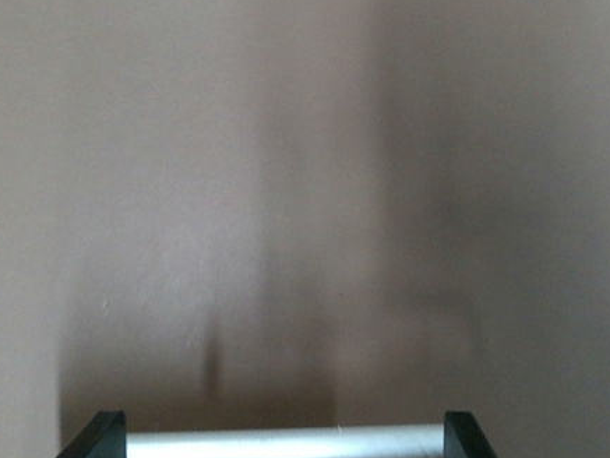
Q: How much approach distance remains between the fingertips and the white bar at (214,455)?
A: 93 millimetres.
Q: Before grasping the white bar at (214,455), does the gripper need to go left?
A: Yes.
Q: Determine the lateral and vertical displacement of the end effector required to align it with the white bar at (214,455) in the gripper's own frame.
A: 41 millimetres to the left, 61 millimetres down.
